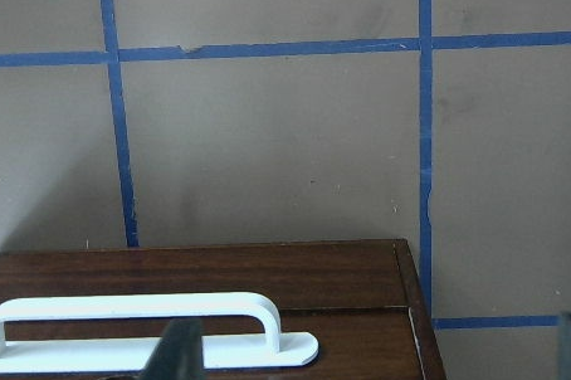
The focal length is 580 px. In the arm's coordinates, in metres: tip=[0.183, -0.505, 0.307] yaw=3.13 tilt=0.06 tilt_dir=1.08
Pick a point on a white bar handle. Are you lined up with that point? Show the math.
White bar handle: pixel (181, 303)
Spot straight below the gripper: (360, 132)
Gap right in the picture ≈ -0.103 m
Gap up in the picture ≈ -0.071 m
Picture right, in the arm's axes = (cos(yaw), sin(yaw)) = (cos(3.13), sin(3.13)) = (-1.000, 0.012)
Picture up, in the arm's axes = (-sin(yaw), cos(yaw)) = (-0.012, -1.000)
Move = gap right * picture right + gap up * picture up = -0.103 * (-1.000, 0.012) + (-0.071) * (-0.012, -1.000) = (0.104, 0.070) m
New position = tip + move = (0.183, -0.505) + (0.104, 0.070) = (0.287, -0.435) m
Distance to move = sqrt(0.104^2 + 0.070^2) = 0.125 m
Lined up (within 0.02 m)? 0.125 >= 0.02, so no
